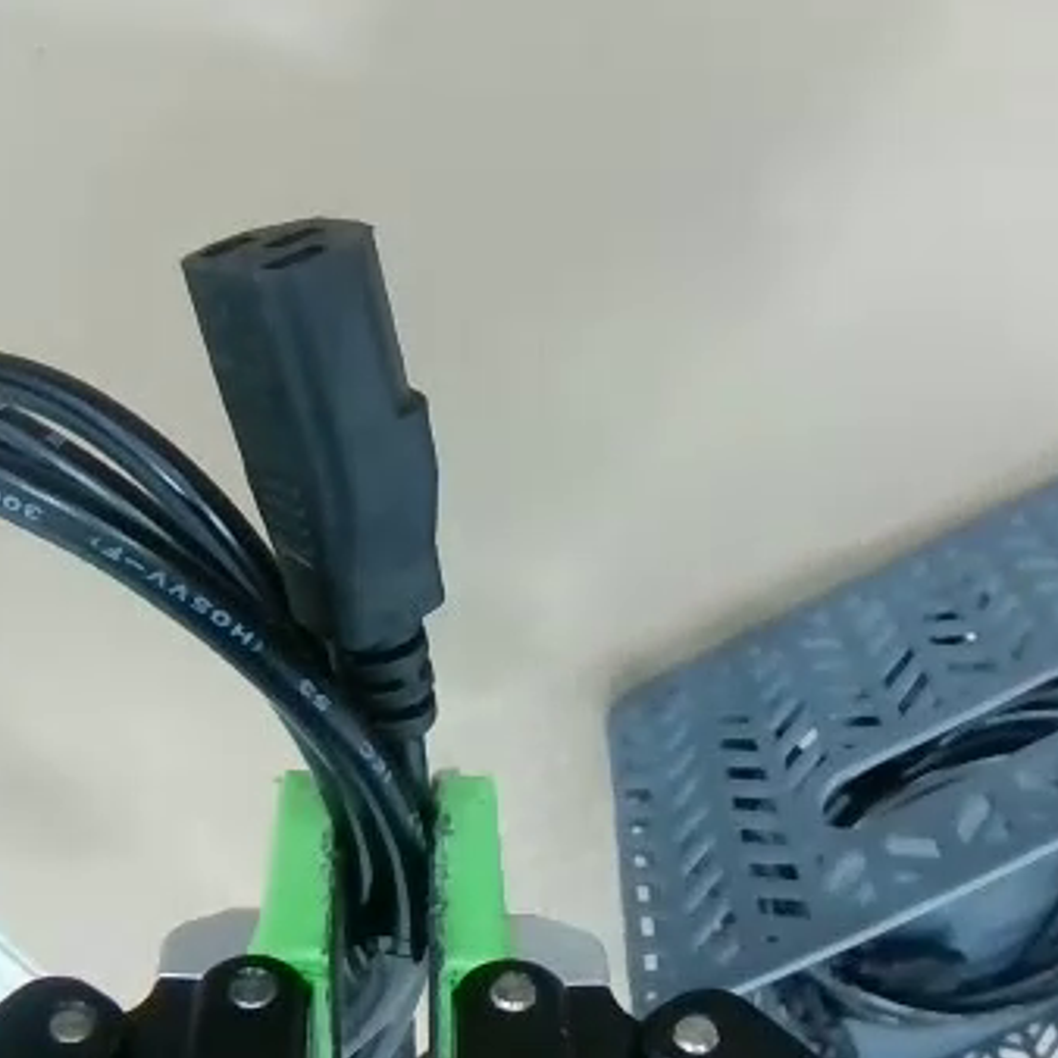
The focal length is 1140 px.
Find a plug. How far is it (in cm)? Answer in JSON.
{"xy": [314, 446], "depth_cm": 10.9}
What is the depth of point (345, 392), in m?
0.11
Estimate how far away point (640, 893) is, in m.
0.29
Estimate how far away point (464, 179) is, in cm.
26.9
